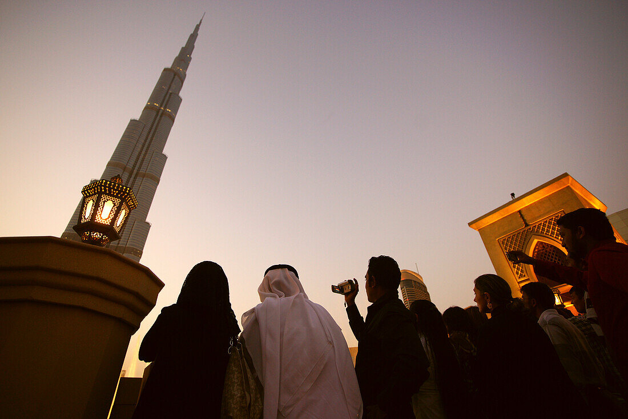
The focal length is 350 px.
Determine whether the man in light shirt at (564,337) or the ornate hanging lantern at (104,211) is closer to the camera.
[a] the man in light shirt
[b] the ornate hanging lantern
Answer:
a
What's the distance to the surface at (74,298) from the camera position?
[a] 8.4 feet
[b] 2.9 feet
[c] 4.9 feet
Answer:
c
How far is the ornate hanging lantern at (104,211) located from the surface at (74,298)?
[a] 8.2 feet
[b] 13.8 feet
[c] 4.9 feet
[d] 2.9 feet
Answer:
a
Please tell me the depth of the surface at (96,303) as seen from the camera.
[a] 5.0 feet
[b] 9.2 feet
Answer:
a
